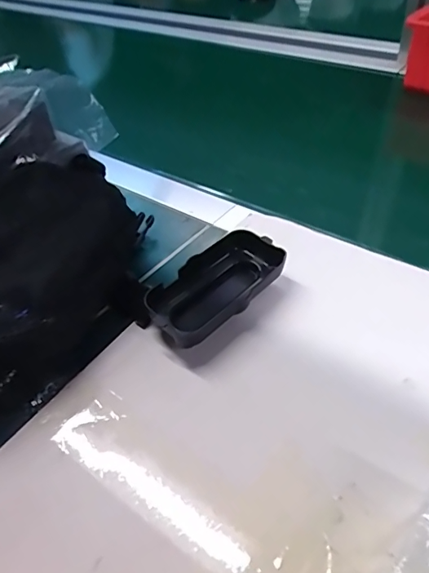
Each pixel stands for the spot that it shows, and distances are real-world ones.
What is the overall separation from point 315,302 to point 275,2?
988 millimetres

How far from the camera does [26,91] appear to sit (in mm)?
398

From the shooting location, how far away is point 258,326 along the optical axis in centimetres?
33.2

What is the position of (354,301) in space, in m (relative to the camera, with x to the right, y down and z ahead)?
(0.103, 0.011, 0.339)

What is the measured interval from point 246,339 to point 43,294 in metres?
0.141

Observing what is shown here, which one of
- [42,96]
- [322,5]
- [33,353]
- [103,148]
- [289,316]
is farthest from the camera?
[322,5]

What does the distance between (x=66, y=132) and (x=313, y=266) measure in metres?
0.271

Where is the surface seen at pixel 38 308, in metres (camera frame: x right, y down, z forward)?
(-0.114, 0.014, 0.298)

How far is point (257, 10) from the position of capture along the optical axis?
3.539ft

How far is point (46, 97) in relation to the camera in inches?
16.06

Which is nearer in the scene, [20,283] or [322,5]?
[20,283]

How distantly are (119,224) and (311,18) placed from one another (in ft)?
3.447

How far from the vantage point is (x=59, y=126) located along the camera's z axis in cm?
43.0

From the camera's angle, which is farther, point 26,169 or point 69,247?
point 26,169

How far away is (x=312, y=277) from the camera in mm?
354

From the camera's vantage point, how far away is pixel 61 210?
0.337 m

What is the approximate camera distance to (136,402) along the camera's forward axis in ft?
0.965

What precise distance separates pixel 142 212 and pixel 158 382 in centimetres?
17.1

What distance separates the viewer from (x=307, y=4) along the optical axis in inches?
44.23

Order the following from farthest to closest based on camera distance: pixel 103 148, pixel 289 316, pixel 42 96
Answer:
1. pixel 103 148
2. pixel 42 96
3. pixel 289 316

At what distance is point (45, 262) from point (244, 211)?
19.5 centimetres

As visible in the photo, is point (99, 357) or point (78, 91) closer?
point (99, 357)

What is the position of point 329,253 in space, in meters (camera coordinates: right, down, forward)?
(0.092, -0.026, 0.364)
